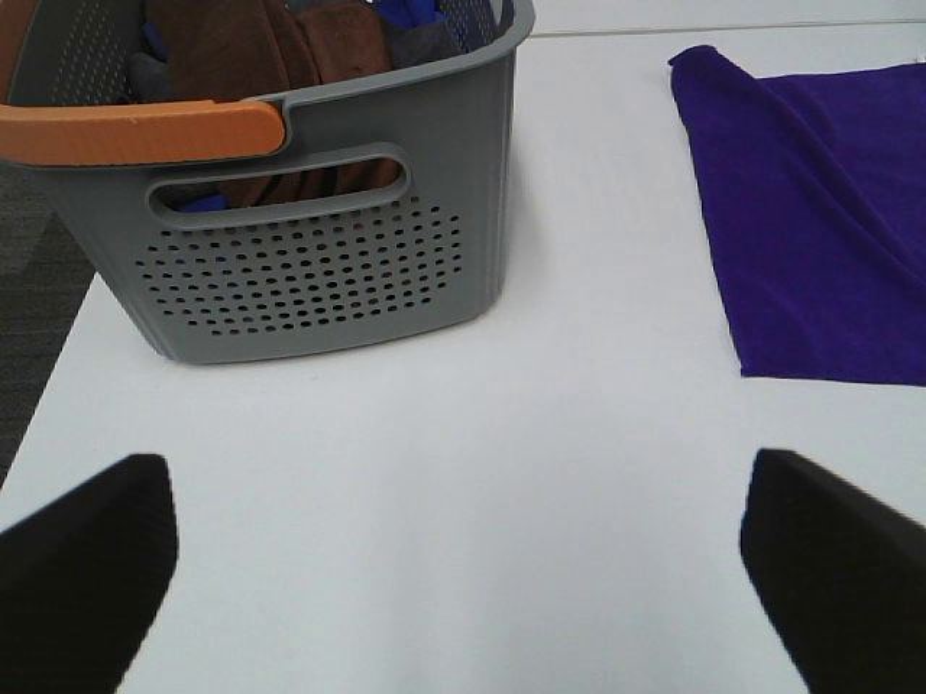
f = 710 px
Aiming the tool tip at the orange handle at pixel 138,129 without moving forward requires 5.3 in to the left and 1.5 in up.
